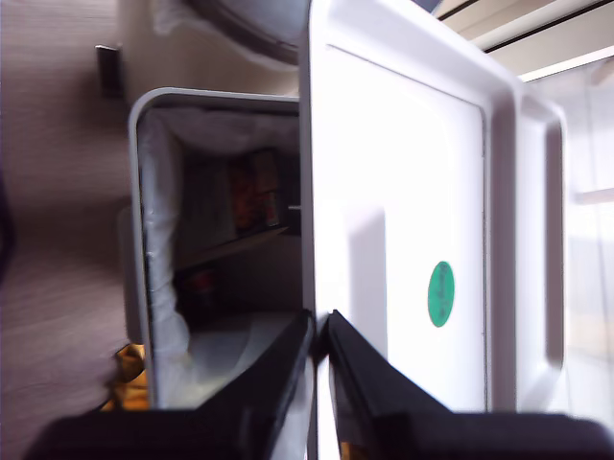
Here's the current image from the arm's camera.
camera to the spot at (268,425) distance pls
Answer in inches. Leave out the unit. 2.7
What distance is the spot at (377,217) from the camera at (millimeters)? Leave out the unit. 191
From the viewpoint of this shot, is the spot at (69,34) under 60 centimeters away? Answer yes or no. No.
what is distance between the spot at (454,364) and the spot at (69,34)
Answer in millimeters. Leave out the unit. 904
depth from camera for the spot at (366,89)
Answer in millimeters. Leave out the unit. 182
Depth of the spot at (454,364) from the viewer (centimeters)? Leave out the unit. 24.8
